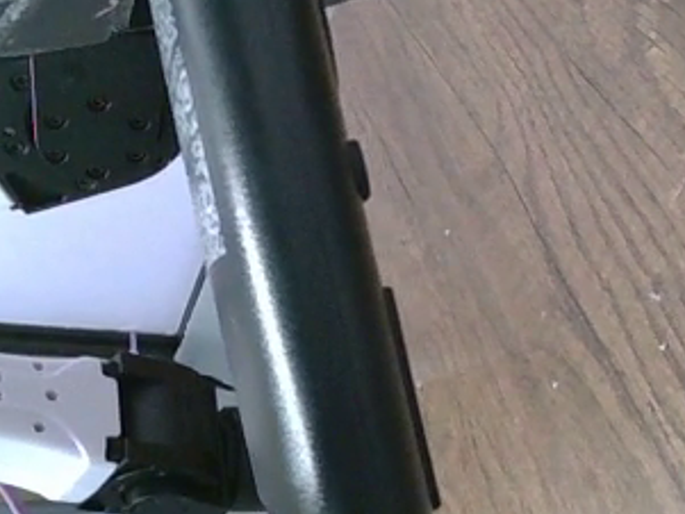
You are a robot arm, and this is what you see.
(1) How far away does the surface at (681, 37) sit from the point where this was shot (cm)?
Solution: 32.1 centimetres
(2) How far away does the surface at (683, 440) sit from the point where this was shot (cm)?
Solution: 29.8 centimetres
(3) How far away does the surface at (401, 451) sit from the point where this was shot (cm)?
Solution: 7.6 centimetres
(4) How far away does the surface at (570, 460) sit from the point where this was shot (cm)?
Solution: 34.8 centimetres
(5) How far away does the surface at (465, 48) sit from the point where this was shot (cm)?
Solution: 45.1 centimetres
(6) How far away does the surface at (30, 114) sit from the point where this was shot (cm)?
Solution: 25.0 centimetres
